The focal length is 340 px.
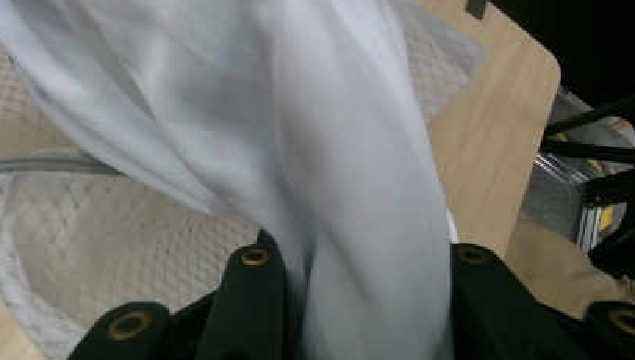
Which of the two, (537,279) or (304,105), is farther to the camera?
(537,279)

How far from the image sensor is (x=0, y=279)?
0.157m

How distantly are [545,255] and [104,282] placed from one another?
0.394m

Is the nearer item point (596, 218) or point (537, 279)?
point (537, 279)

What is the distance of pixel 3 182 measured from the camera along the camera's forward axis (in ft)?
0.542

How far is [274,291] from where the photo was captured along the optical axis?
66 mm

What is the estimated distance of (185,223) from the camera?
0.191 meters

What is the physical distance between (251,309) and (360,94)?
44mm

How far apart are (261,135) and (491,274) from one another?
0.196ft

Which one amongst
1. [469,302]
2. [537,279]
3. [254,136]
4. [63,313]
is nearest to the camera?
[469,302]

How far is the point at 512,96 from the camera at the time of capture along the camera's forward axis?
310 millimetres

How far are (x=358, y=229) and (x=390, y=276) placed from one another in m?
0.010

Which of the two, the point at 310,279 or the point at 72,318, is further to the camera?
the point at 72,318

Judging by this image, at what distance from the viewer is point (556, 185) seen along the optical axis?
1128 millimetres

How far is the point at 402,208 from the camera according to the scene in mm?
64

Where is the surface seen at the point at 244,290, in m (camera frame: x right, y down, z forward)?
(-0.014, 0.022, 0.066)

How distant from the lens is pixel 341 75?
64 mm

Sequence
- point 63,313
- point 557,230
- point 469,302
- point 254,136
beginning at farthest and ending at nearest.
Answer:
point 557,230
point 63,313
point 254,136
point 469,302

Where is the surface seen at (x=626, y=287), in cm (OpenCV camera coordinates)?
(35.6, 12.4, 39.4)

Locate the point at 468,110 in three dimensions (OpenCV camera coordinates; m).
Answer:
(0.128, -0.059, 0.289)

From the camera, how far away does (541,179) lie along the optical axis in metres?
1.116

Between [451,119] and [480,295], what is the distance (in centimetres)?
24.2
